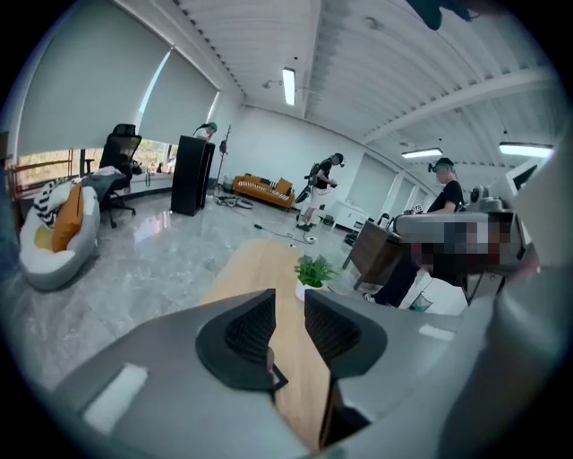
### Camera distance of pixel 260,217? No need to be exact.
2.5 metres.

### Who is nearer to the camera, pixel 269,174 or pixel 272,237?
Pixel 272,237.

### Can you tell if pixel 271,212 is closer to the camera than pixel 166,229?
No.

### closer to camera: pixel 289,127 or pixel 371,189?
Pixel 289,127.

